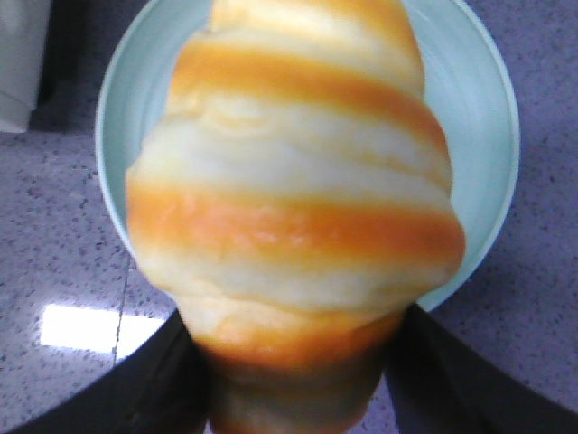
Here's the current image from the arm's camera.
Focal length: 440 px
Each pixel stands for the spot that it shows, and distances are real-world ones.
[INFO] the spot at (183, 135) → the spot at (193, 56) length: 1.8 cm
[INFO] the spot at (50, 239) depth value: 23.5 cm
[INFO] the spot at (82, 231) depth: 23.6 cm
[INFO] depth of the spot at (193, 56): 9.3 cm
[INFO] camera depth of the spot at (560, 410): 6.5 cm
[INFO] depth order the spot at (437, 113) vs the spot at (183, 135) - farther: The spot at (437, 113)
